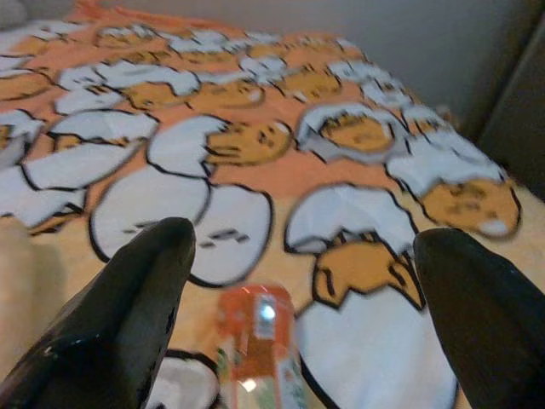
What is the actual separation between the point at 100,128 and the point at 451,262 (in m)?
0.509

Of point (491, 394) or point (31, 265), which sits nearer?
point (491, 394)

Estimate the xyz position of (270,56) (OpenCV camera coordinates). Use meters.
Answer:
(-0.014, -0.348, 0.813)

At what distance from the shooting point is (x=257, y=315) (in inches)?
8.59

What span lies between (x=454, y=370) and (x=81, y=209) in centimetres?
36.1

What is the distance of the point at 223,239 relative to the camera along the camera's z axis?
32.5 cm

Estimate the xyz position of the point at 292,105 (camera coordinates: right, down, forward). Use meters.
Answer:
(0.027, -0.169, 0.587)

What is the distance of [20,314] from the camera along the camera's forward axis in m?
0.217

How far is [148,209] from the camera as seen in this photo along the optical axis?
1.169 feet

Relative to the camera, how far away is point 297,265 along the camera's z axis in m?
0.309

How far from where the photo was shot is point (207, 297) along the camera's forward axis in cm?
27.4

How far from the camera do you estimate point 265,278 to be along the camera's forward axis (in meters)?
0.295

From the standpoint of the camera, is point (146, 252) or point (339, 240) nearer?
point (146, 252)

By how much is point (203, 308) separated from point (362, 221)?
184 mm

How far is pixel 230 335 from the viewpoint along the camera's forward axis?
0.713 ft

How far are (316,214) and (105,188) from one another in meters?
0.230

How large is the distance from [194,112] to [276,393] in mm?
447

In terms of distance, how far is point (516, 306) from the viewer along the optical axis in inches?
2.47

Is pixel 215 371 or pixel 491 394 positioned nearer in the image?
pixel 491 394

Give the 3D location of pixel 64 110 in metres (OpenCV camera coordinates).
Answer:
(-0.317, -0.142, 0.517)

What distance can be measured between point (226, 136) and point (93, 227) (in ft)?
0.720

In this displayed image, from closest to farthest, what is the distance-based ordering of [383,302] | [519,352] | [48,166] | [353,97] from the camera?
[519,352] → [383,302] → [48,166] → [353,97]

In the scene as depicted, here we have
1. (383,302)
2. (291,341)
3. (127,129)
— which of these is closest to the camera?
(291,341)
